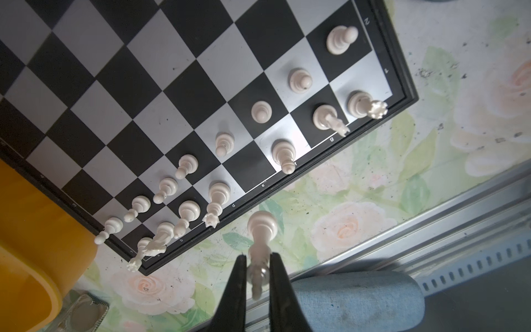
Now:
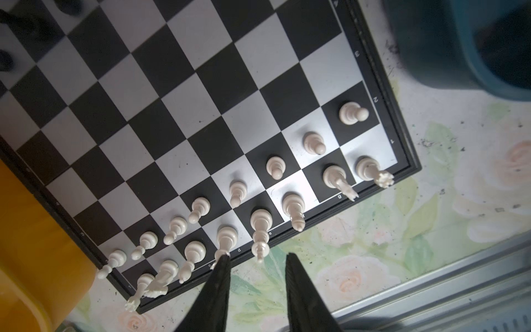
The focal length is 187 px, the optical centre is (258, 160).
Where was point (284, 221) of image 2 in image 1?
[276, 171]
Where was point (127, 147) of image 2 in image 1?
[100, 107]
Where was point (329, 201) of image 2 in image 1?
[321, 145]
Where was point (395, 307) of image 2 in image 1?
[392, 248]
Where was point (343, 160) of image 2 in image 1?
[333, 98]
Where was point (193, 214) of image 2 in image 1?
[179, 170]
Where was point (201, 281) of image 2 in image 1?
[200, 239]
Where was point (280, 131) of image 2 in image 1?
[263, 71]
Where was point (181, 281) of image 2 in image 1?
[176, 237]
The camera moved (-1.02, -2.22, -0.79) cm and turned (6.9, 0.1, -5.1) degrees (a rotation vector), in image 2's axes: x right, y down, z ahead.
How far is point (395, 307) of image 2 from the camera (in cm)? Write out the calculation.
Match in image 1: (392, 248)
Lens distortion: small, but non-square pixels can throw off triangulation
Depth by eye: about 22.2 cm
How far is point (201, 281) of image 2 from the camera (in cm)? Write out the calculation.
Match in image 1: (200, 239)
Lens distortion: small, but non-square pixels can throw off triangulation
Depth by eye: about 19.4 cm
